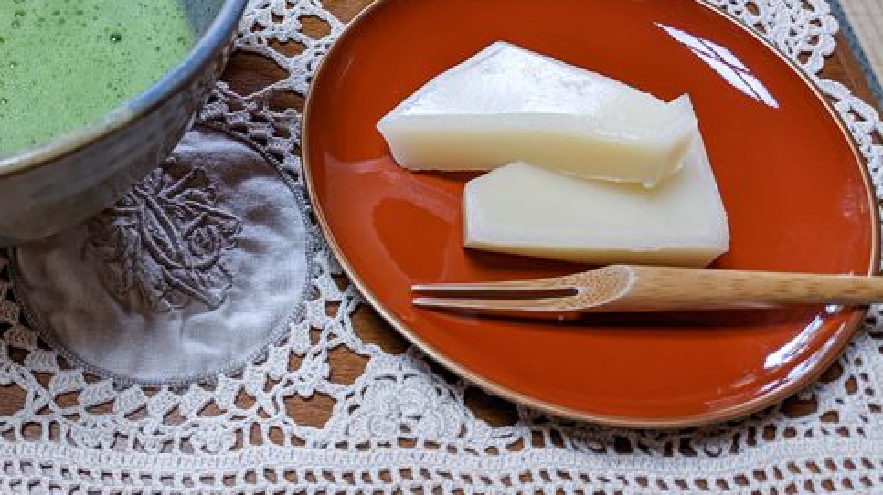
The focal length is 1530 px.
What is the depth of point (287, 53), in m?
0.352
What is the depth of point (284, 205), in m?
0.322
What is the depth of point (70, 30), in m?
0.331
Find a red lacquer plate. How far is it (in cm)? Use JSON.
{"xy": [648, 53], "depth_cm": 34.5}
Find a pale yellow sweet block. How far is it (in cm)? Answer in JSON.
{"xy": [538, 119], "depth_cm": 31.3}
